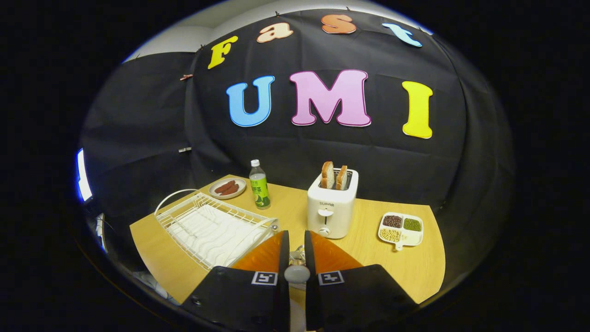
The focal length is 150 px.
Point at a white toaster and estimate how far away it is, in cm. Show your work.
Position in the image: (330, 202)
Edges: (307, 197), (353, 206)
Apparent size = √((353 - 307)² + (206 - 197)²) = 47 px
True size ≈ 11.6 cm
Distance = focal length × true size / apparent size = 150 × 11.6 / 47 = 37.0 cm
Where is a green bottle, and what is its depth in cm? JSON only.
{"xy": [256, 173], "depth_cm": 50.9}
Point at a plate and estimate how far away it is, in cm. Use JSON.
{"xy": [224, 181], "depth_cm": 76.8}
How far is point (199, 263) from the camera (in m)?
0.28
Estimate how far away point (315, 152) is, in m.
0.68
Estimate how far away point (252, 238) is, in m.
0.39
